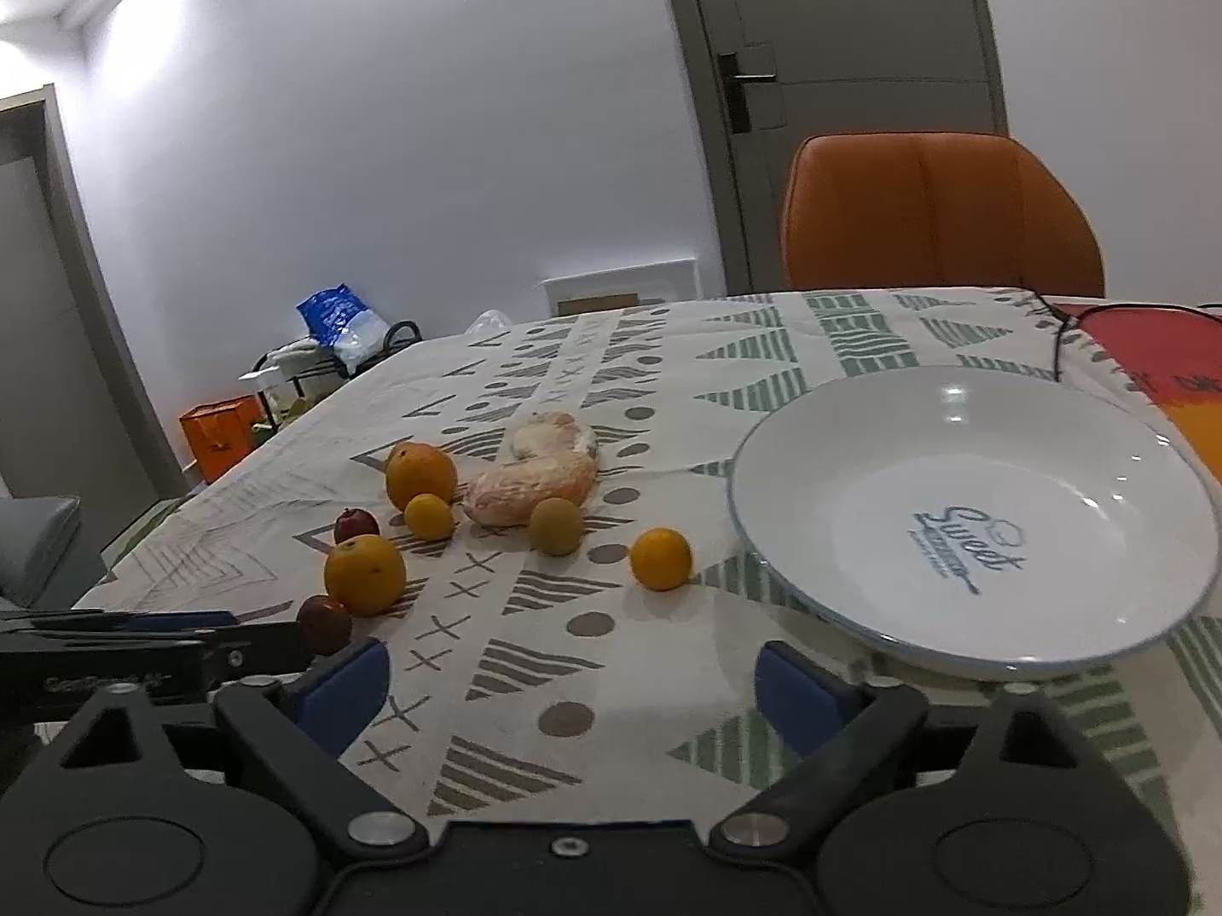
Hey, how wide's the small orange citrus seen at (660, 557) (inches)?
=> 1.0 inches
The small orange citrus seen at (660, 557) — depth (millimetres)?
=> 243 millimetres
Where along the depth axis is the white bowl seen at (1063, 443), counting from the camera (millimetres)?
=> 228 millimetres
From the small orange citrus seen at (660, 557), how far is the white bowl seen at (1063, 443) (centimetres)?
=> 19.9 centimetres
